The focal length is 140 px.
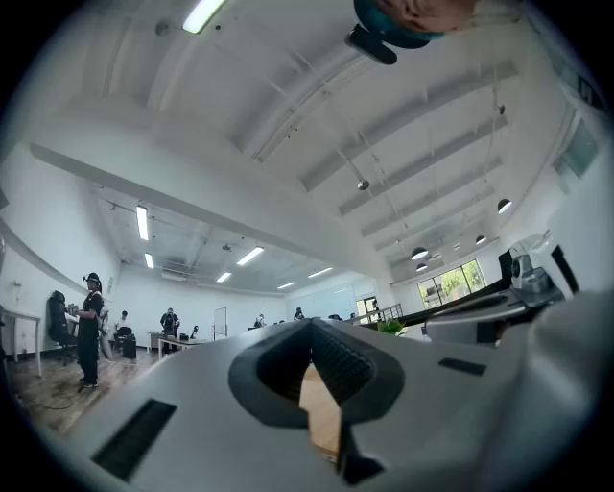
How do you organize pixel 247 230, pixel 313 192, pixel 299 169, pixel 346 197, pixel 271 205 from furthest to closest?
pixel 346 197 → pixel 313 192 → pixel 299 169 → pixel 271 205 → pixel 247 230

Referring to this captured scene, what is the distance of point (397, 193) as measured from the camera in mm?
3471

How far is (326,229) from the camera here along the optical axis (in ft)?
9.903

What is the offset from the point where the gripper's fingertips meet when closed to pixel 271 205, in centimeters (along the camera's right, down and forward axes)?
(-50.8, -63.7, 186.6)

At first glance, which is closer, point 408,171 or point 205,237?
point 408,171

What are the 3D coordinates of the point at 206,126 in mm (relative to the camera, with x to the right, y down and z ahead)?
(-1426, -1704, 1451)

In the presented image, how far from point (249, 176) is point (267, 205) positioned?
0.491m

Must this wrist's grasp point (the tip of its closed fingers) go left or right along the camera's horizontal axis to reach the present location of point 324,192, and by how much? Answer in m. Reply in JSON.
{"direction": "right", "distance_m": 0.404}

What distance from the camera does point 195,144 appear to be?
1.280 m

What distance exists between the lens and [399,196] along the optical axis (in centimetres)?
357.5

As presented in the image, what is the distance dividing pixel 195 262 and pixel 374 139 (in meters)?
6.339

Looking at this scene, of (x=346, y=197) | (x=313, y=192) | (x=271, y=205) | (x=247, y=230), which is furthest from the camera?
(x=346, y=197)

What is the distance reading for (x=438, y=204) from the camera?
3693 millimetres

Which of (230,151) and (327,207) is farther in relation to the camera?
(327,207)

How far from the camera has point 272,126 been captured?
5.367 feet

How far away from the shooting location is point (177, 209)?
1.104m

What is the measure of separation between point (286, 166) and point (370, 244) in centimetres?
444.8

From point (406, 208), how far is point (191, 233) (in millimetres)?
6381

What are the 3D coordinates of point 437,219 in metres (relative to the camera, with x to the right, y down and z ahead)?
(4.827, -0.989, 4.240)

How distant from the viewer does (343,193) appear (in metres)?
3.422

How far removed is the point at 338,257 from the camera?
2.962 meters

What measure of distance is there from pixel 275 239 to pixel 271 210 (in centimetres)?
40.9

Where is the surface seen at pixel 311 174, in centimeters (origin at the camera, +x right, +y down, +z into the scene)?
(8.1, -145.1, 274.3)

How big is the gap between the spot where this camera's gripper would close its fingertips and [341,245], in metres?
3.267

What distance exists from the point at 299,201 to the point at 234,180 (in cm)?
125.8

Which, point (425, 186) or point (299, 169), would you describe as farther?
point (425, 186)
